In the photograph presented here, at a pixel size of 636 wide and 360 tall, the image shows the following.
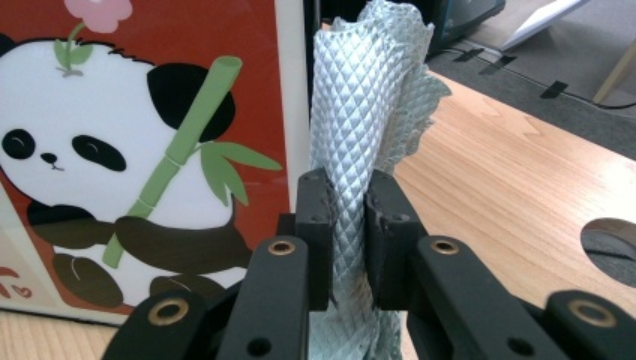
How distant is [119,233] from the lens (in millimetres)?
152

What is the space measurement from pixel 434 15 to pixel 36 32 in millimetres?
1433

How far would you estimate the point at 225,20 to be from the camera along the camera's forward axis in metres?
0.094

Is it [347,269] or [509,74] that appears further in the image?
[509,74]

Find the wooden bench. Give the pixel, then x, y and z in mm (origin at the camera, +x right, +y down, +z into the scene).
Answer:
(510,195), at (141, 12, 237)

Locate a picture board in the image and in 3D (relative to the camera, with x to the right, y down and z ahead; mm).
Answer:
(150, 150), at (-63, -11, 123)

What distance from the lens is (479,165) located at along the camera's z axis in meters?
0.258

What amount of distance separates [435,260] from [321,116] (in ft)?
0.159

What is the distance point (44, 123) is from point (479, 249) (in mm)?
238

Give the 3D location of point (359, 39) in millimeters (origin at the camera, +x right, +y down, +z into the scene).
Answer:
(11, -38, 88)

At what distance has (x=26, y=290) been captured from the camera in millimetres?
191

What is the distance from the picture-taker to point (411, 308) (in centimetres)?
7.6

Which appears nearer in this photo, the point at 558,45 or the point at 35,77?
the point at 35,77

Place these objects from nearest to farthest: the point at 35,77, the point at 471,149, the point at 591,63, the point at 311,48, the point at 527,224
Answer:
1. the point at 311,48
2. the point at 35,77
3. the point at 527,224
4. the point at 471,149
5. the point at 591,63

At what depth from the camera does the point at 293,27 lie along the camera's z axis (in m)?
0.095

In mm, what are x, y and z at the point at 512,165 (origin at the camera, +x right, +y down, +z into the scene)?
(153, -11, 255)

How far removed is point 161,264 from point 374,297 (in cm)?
11.8

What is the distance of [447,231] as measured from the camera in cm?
22.3

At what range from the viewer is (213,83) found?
10.5cm
